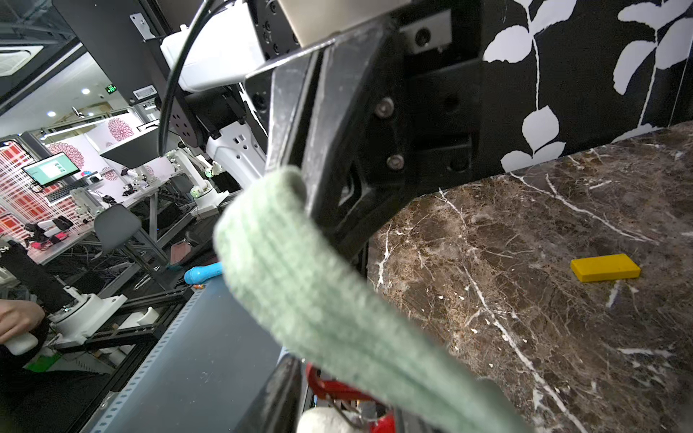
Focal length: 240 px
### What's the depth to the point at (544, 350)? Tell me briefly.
About 0.290 metres from the camera.

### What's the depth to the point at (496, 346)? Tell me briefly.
About 0.312 metres from the camera.

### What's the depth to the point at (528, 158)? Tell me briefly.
About 0.606 metres from the camera.

